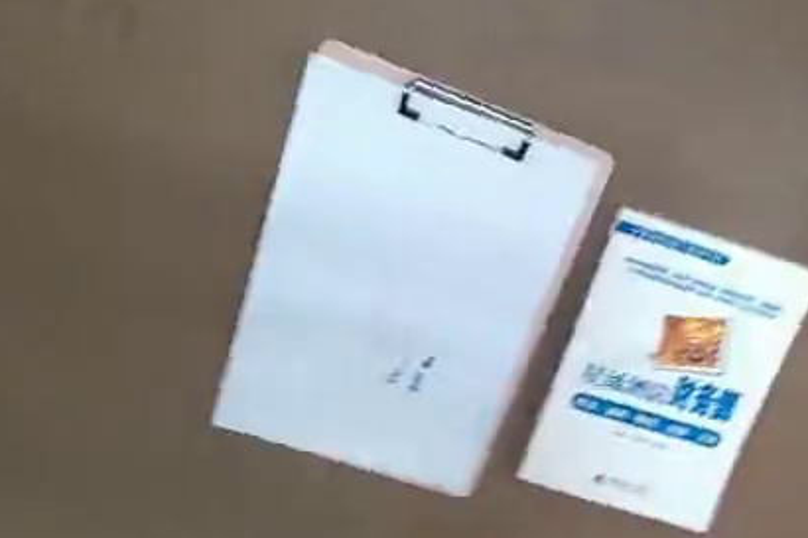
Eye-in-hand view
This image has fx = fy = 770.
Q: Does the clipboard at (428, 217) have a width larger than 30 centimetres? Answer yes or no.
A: no
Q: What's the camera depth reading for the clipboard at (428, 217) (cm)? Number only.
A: 56.3
